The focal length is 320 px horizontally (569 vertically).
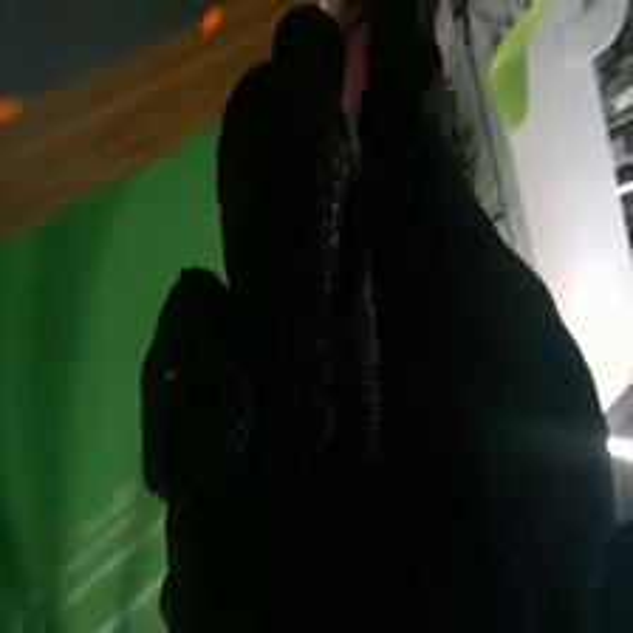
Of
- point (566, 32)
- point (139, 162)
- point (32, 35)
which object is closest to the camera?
point (32, 35)

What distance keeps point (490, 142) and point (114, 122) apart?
2.729 meters

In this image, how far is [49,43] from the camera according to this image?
7.68 inches

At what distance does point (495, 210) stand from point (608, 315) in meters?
1.074

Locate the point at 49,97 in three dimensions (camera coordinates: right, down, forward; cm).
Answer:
(-18.9, -8.5, 22.2)

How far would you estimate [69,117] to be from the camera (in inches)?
9.59

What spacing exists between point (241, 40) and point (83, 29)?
121 mm

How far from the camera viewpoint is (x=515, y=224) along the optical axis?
99.39 inches

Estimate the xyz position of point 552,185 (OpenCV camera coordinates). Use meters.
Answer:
(1.864, -0.583, 2.534)

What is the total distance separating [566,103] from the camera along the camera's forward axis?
2491 millimetres

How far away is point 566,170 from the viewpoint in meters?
2.530

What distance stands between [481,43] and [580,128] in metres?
0.930

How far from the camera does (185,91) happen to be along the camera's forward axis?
290 millimetres

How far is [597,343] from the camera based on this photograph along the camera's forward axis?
2634 millimetres

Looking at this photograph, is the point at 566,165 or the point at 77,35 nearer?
the point at 77,35

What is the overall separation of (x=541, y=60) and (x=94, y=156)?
10.018 feet

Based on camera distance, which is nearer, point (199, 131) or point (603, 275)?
point (199, 131)

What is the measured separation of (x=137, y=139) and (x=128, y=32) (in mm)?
98

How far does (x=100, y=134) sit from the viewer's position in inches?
10.74

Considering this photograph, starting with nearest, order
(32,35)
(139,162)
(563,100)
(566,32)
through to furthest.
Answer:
(32,35), (139,162), (566,32), (563,100)

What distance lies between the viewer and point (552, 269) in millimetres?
2574

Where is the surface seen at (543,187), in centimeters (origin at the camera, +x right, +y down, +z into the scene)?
(179.5, -57.0, 253.3)

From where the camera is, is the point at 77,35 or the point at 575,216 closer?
the point at 77,35
